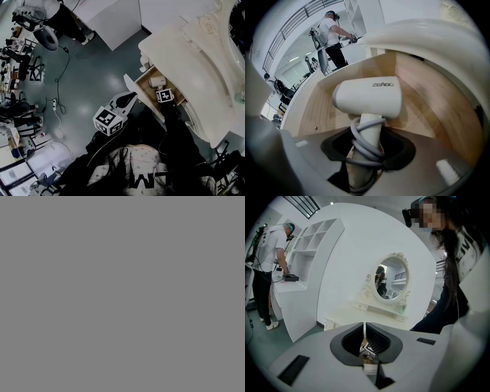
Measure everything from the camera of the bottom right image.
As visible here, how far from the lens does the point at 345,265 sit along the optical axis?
2.325 feet

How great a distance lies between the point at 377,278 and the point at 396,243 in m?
0.609

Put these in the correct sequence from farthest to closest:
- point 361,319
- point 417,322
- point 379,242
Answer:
1. point 417,322
2. point 379,242
3. point 361,319

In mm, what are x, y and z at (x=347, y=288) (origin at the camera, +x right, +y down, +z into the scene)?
(-261, -70, 741)

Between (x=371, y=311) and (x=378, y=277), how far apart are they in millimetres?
428

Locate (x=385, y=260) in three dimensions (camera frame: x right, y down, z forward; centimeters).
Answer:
(23.6, -42.3, 65.8)

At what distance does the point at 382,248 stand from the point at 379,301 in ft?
2.279

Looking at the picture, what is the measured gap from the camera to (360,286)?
0.718m

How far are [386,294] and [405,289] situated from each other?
27.1 cm

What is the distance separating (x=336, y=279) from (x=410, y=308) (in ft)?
3.786

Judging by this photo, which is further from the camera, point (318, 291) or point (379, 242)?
point (318, 291)

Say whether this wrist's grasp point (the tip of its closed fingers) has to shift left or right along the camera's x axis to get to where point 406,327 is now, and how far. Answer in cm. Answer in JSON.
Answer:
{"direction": "right", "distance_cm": 44.0}

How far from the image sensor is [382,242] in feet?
2.042

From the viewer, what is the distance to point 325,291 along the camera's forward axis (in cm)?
78.8

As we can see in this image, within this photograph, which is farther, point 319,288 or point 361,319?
point 319,288

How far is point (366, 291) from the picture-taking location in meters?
0.700

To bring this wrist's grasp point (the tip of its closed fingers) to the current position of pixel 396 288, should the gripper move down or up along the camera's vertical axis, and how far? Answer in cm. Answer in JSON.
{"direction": "up", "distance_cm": 12.4}

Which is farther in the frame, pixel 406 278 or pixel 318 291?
pixel 318 291

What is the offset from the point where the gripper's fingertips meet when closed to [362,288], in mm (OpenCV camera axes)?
(-57, -113, 592)

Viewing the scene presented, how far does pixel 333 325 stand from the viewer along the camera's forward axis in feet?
1.171

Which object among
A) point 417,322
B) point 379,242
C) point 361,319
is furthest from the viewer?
point 417,322

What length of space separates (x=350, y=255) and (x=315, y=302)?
93.4 cm

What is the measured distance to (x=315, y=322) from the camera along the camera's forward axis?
2.786 ft

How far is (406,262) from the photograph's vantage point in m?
0.633

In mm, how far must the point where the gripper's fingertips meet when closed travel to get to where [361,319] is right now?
392

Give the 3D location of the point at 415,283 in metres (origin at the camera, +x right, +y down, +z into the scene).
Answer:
(0.696, -0.152, 0.676)

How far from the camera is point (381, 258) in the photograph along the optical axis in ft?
2.133
